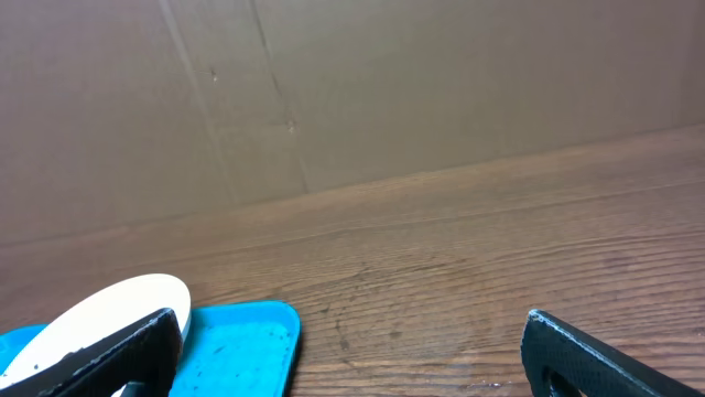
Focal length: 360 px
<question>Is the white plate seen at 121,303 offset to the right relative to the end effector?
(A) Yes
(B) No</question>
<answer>(B) No</answer>
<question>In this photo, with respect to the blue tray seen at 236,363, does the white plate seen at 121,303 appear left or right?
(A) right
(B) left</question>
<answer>(B) left</answer>
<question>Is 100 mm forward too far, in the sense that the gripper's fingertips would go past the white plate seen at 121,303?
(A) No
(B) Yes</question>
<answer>(A) No</answer>
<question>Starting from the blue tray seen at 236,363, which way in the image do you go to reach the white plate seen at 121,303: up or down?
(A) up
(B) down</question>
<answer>(A) up</answer>
